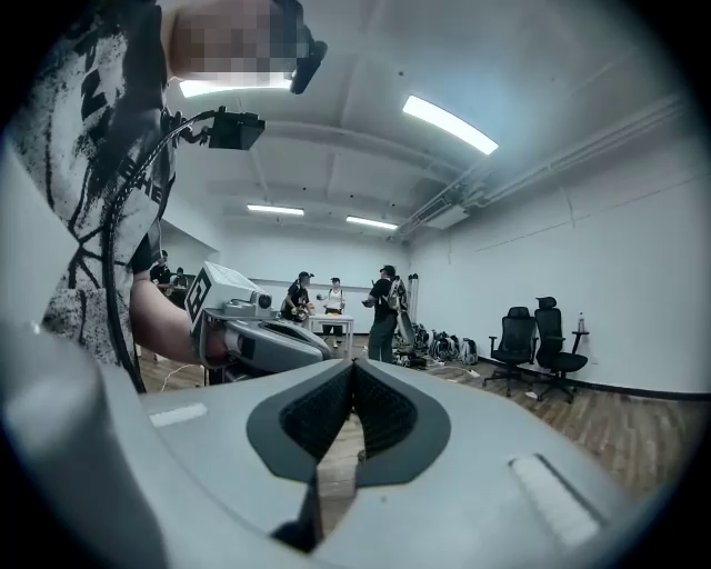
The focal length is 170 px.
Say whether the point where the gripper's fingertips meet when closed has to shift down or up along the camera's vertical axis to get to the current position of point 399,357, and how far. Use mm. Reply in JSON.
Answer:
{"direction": "down", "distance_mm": 1290}

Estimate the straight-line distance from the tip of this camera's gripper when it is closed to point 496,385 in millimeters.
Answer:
2700

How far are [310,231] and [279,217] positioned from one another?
97.4cm

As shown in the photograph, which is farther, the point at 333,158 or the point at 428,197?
the point at 428,197

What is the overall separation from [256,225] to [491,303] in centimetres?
591.4

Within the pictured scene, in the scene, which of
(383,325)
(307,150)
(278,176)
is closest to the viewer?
(383,325)

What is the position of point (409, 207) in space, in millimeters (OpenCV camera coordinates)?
(1316, -1783, 3903)

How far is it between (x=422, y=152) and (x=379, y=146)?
69.9 cm

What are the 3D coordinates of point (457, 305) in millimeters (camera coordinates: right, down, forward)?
(2180, 569, 3307)

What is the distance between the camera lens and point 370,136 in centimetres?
198.3

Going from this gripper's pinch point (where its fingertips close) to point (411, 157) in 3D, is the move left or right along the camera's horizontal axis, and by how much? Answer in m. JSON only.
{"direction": "right", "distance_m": 0.934}

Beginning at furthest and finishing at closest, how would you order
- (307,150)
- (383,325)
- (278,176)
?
1. (278,176)
2. (307,150)
3. (383,325)

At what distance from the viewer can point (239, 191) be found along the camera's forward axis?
10.052 feet

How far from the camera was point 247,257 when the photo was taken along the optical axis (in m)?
4.188

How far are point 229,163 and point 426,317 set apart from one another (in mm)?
5729

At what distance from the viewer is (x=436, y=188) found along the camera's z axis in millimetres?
3099

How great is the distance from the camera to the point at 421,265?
4771 millimetres

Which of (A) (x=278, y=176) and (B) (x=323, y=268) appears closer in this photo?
(A) (x=278, y=176)

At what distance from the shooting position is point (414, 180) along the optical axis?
2978mm

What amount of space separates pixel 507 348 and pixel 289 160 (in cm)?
465.7

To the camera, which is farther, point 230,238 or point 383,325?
point 230,238

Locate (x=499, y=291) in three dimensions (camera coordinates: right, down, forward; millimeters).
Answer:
(2450, 222, 2373)

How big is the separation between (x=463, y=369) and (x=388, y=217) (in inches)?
143.79

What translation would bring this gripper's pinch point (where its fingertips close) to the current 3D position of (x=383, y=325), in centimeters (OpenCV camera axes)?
(34.2, 51.4, 189.7)

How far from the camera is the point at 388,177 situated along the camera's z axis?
296.9 cm

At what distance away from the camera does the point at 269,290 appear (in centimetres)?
433.7

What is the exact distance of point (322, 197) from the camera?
3.537 m
